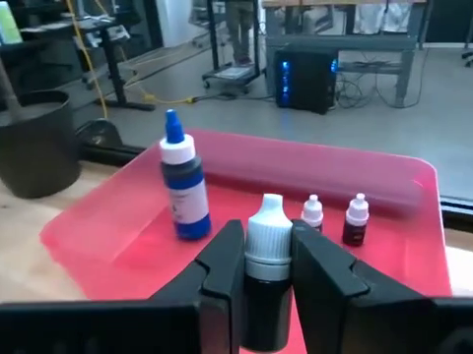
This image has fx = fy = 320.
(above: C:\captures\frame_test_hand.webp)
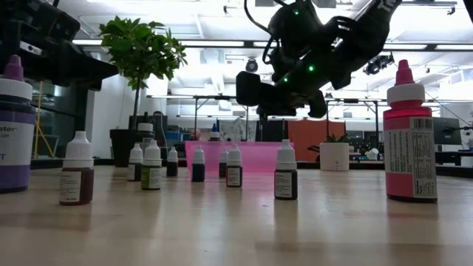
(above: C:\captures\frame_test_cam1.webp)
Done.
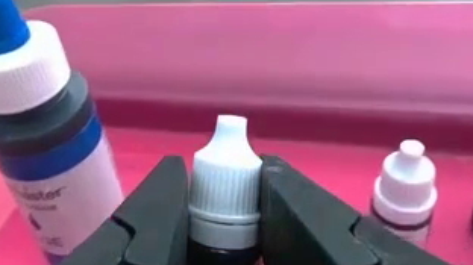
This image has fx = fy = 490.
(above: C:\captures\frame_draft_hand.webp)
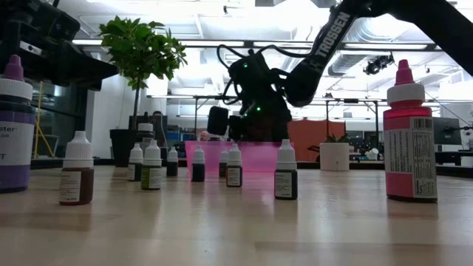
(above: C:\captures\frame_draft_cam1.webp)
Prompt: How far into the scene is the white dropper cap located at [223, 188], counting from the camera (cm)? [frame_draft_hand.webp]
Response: ~9.6 centimeters

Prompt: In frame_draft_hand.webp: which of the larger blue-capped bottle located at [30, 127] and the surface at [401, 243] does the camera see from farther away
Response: the larger blue-capped bottle located at [30, 127]

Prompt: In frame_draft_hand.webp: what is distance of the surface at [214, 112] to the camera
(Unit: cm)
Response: ~22.8 centimeters

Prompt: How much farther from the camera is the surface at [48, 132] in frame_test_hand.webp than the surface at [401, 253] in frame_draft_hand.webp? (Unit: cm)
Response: 27.5 centimeters

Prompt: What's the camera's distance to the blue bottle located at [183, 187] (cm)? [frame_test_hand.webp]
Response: ~26.5 centimeters

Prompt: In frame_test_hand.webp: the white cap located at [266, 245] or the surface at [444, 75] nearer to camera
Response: the white cap located at [266, 245]

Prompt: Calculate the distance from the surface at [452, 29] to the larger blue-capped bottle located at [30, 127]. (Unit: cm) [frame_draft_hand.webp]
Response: ~14.9 centimeters

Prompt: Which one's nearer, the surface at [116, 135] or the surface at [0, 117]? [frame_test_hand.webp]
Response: the surface at [0, 117]

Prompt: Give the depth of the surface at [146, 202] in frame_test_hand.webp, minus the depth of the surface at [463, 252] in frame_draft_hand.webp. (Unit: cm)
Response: 13.9 centimeters

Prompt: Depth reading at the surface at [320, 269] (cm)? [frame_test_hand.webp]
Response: ~7.1 centimeters

